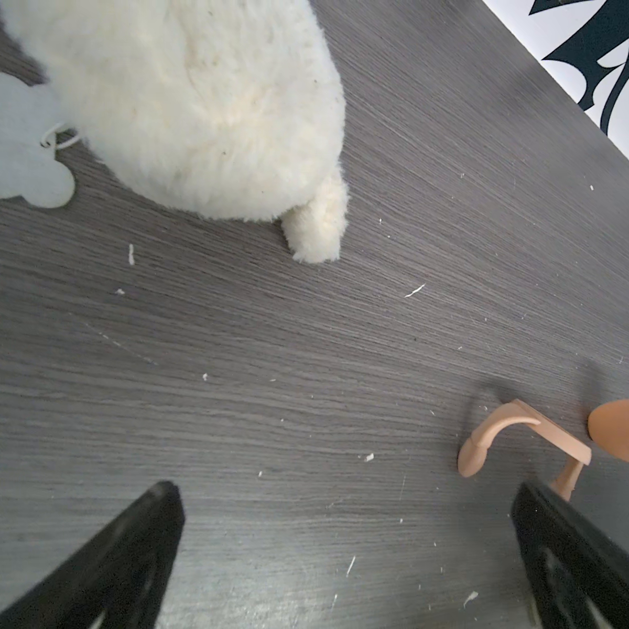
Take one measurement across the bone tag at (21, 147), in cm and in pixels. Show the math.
True size ≈ 5.0 cm
Endpoints: (16, 196), (29, 85)
Size in the image = √((29 − 16)² + (196 − 85)²) = 112 px
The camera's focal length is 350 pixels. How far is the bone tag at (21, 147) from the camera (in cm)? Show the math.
Distance = focal length × true size ÷ size in the image = 350 × 5.0 ÷ 112 = 15.6 cm
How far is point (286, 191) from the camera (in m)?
0.14
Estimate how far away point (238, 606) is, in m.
0.17
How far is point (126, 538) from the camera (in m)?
0.08
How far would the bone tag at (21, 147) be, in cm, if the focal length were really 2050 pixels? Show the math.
Distance = focal length × true size ÷ size in the image = 2050 × 5.0 ÷ 112 = 91.5 cm
